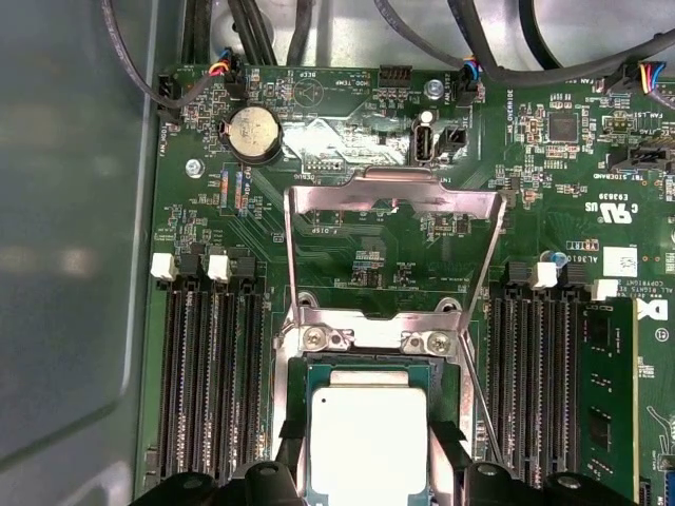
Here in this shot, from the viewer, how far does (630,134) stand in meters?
0.164

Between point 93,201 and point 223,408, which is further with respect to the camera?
point 223,408

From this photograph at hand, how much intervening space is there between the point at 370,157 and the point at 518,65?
0.266ft

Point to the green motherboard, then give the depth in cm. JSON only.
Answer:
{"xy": [359, 253], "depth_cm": 16.4}

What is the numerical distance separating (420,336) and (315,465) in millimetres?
59

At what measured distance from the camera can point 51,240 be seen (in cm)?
11.5

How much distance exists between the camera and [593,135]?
165mm

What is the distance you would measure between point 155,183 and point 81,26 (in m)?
0.059

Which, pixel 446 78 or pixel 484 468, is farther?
pixel 446 78

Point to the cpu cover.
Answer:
(392,187)

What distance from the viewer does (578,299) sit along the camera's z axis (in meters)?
0.147

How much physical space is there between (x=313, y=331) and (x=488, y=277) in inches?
2.77

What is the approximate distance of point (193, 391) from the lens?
159 millimetres

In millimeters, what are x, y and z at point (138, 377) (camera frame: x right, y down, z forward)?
(-76, 46, 160)

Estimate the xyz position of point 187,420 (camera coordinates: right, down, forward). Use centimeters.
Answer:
(-5.7, 6.2, 15.9)

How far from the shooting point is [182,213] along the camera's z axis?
166mm

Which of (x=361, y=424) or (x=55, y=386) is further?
(x=361, y=424)

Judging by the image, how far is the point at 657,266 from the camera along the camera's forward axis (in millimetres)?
161

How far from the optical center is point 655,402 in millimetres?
158
